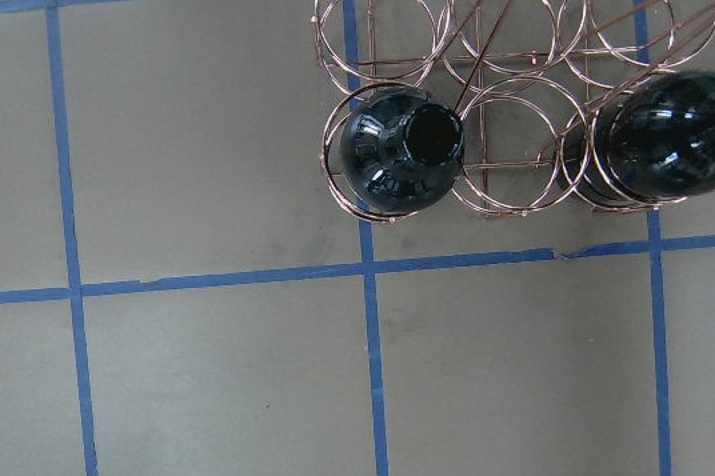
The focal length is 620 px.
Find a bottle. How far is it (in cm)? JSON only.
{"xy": [404, 139], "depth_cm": 25.8}
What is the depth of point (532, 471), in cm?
52.4
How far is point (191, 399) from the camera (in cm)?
52.2
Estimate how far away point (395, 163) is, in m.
0.330
